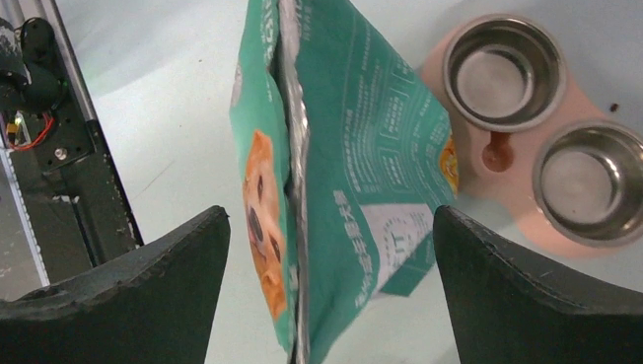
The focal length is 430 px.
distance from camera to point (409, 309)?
around 0.494 metres
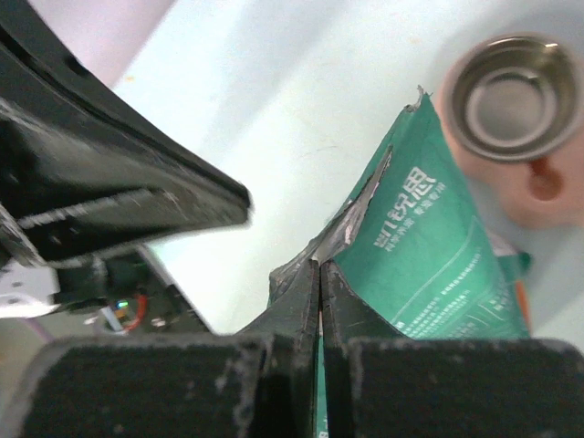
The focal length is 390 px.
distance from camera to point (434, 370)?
around 0.032 metres
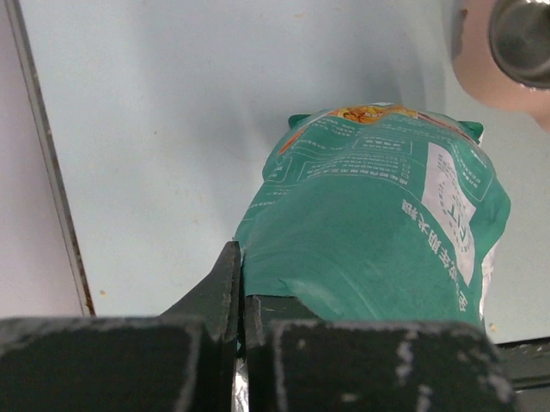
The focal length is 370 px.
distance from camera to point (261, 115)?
around 0.481 metres
